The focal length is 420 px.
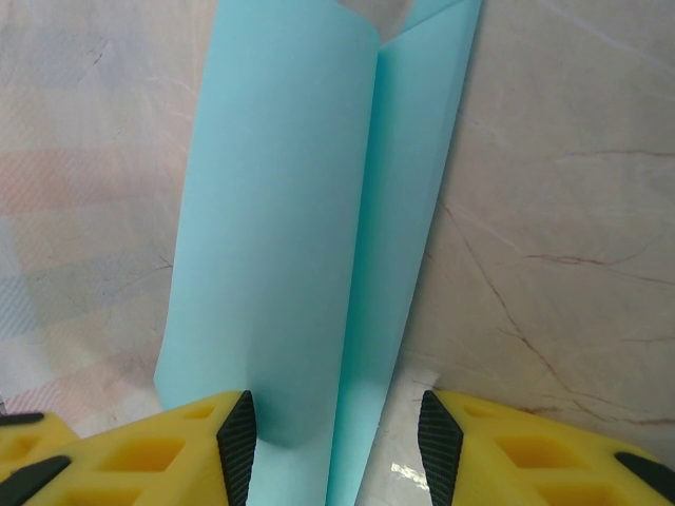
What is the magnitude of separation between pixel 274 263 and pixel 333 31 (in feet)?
0.14

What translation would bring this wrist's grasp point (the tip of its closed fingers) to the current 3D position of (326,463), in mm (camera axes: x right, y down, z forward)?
(-3, 14, 3)

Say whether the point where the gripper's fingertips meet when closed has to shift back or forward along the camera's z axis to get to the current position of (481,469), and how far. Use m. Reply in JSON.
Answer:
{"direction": "back", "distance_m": 0.034}

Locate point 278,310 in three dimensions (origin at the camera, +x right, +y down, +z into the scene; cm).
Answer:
(-1.1, 1.1, 8.4)

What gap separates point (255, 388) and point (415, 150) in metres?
0.06

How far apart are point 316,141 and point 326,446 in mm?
67

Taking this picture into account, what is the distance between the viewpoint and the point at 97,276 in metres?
0.21

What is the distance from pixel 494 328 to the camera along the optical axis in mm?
78

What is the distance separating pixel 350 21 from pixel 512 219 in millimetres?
44

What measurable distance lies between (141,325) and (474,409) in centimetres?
15.5

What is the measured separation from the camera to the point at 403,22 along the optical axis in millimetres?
75

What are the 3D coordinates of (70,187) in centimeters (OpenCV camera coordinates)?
(-12.8, -3.3, 20.0)

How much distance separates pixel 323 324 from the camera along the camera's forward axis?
0.276 feet

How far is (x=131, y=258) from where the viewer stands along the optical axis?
0.17 metres

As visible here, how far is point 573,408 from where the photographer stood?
72 mm

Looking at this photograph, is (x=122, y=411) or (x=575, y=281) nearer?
(x=575, y=281)

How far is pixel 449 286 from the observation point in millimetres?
82

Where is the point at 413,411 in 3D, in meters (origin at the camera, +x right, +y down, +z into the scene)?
(0.019, 0.036, 0.096)

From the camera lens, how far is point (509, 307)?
0.07m

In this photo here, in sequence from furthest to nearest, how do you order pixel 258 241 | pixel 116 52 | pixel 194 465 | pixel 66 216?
pixel 66 216 > pixel 116 52 > pixel 258 241 > pixel 194 465

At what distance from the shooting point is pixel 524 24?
0.06 meters

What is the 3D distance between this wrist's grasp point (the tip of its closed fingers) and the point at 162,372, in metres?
0.04

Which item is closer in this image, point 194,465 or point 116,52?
point 194,465

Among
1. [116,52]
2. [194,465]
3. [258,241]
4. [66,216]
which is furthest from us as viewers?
[66,216]

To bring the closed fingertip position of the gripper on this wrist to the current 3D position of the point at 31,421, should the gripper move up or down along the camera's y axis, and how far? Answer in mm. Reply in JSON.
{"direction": "down", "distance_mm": 20}
